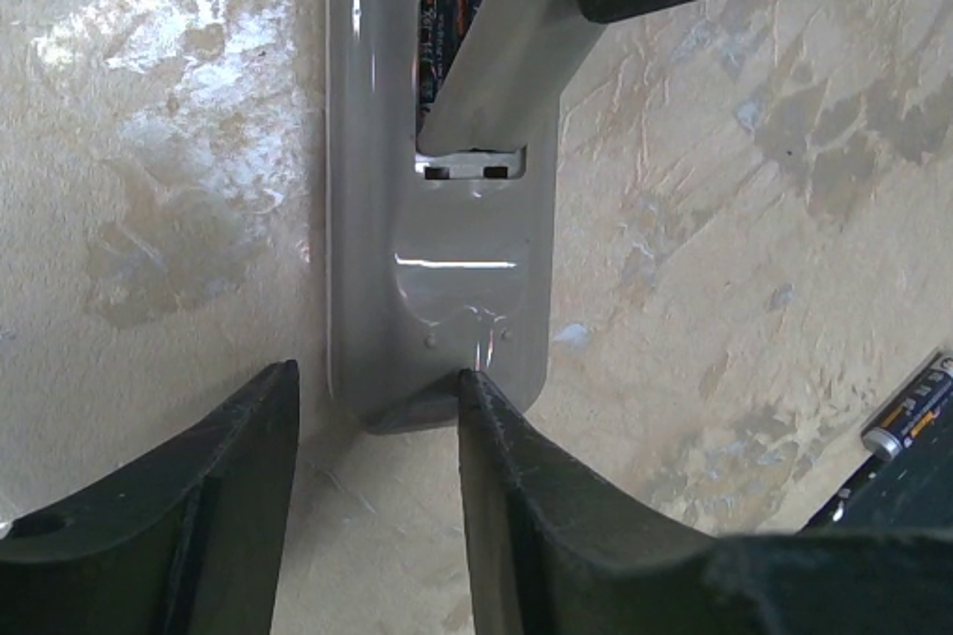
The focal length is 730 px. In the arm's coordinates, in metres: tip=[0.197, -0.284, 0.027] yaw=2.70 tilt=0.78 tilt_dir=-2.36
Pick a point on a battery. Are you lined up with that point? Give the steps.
Battery: pixel (914, 409)
Spot straight below the gripper: (376, 381)
Offset right in the image ≈ 0.184 m
Offset up in the image ≈ -0.030 m
Image right, in the arm's axes = (cos(yaw), sin(yaw)) = (cos(2.70), sin(2.70)) = (-0.904, 0.427)
Image up, in the arm's axes = (-sin(yaw), cos(yaw)) = (-0.427, -0.904)
Move = offset right × image right + offset up × image up = 0.184 × (-0.904, 0.427) + (-0.030) × (-0.427, -0.904) = (-0.154, 0.106) m
Target = tip + move = (0.197, -0.284) + (-0.154, 0.106) = (0.043, -0.178) m
Distance to move = √((-0.154)² + 0.106²) = 0.187 m
Lined up (within 0.02 m)? 0.187 ≥ 0.02, so no
